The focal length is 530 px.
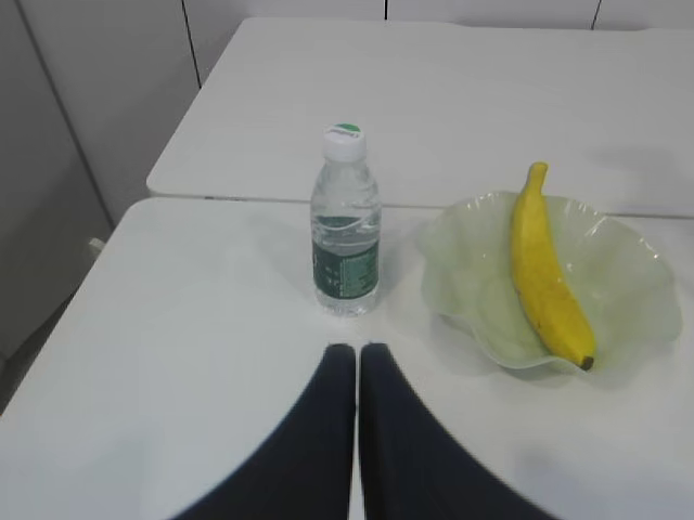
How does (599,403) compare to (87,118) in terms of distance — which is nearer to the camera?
(599,403)

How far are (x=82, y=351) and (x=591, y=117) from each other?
0.702 meters

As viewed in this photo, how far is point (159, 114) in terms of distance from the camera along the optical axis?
1.227 metres

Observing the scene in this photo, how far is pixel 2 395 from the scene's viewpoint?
119.3 centimetres

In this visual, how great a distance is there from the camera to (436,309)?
16.65 inches

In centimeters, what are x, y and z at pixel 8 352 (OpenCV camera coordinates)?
(-76.7, 25.0, 121.5)

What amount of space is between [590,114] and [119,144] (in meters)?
1.042

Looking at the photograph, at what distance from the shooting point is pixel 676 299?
421mm

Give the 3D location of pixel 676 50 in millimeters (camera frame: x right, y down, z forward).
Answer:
(577, -338, 945)

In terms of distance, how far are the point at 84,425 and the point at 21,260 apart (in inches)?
37.94

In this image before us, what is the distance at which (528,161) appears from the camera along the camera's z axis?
2.229 ft

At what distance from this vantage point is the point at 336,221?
1.339 ft

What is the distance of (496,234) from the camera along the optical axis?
20.69 inches

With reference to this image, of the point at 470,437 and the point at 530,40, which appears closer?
the point at 470,437

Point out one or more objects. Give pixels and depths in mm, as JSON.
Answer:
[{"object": "bottle", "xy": [347, 232], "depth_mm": 412}]

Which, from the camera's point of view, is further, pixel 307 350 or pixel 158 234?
pixel 158 234

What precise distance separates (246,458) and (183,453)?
46 mm

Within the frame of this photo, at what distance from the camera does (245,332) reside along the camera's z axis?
0.467 metres
